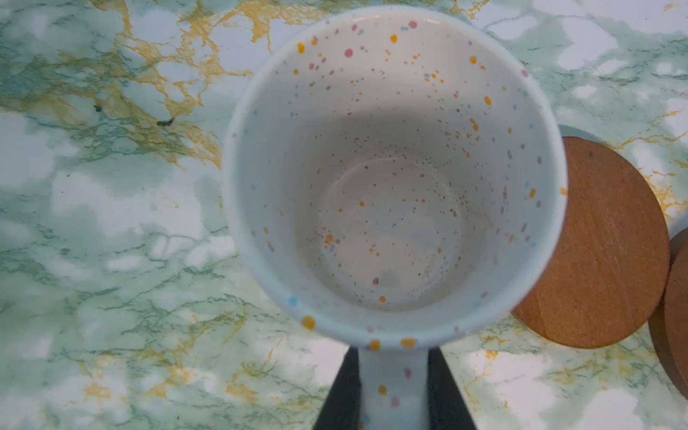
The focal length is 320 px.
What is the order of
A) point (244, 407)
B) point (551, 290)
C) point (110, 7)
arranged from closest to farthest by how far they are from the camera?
point (551, 290)
point (244, 407)
point (110, 7)

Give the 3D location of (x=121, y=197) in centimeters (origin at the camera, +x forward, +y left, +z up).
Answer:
(20.0, 12.2, 1.1)

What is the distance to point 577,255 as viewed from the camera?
0.163 metres

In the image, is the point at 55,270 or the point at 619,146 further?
the point at 55,270

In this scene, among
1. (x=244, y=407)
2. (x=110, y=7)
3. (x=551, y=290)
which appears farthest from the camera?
(x=110, y=7)

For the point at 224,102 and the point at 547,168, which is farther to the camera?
the point at 224,102

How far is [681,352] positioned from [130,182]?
318 millimetres

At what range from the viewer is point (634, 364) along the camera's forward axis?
0.549ft

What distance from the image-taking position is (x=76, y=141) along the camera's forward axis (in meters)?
0.204

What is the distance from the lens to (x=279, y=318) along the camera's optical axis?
0.188m

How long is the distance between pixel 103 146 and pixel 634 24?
0.343m

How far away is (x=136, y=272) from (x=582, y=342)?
0.244m

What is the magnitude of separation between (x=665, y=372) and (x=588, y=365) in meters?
0.046

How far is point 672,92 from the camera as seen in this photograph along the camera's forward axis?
0.172 metres

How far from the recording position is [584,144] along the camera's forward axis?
16.6cm

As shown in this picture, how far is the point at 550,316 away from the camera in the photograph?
16.3 cm

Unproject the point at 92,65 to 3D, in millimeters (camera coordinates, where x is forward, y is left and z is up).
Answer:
(207, 147, 85)

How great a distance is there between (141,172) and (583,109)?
27.0 centimetres

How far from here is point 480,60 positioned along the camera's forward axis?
73mm

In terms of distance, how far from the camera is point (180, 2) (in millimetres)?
205

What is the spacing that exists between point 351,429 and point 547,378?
157 millimetres

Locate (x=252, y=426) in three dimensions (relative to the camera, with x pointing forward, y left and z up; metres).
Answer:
(0.186, 0.044, -0.101)

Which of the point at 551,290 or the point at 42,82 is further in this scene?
the point at 42,82
